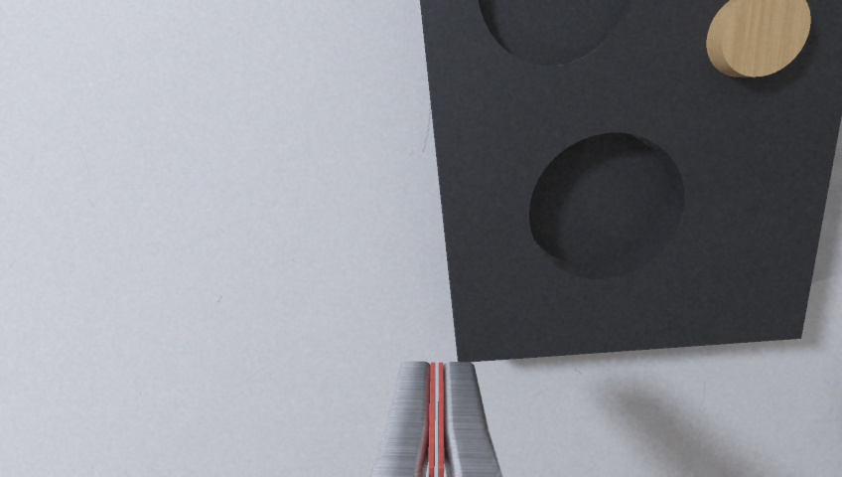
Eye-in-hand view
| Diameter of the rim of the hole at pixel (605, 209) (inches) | 1.8 |
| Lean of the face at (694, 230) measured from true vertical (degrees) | 90 |
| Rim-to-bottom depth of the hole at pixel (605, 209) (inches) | 0.5 |
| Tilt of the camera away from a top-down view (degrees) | 19 |
